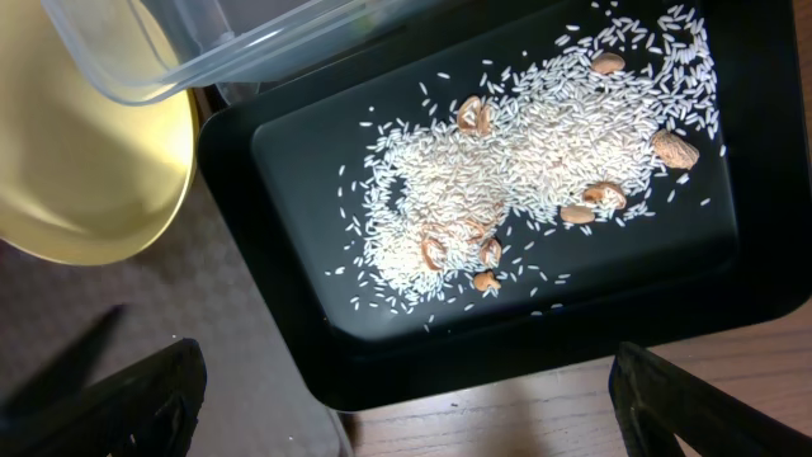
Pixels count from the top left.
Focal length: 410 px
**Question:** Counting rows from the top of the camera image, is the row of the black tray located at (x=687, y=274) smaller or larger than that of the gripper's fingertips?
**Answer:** Smaller.

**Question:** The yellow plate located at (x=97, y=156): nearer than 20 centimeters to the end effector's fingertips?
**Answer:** No.

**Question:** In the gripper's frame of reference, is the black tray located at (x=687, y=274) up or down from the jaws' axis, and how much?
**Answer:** 5.3 centimeters down.

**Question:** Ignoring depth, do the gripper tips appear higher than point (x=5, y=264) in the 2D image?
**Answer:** No.

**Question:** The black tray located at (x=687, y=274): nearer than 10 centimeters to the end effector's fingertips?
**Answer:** No.

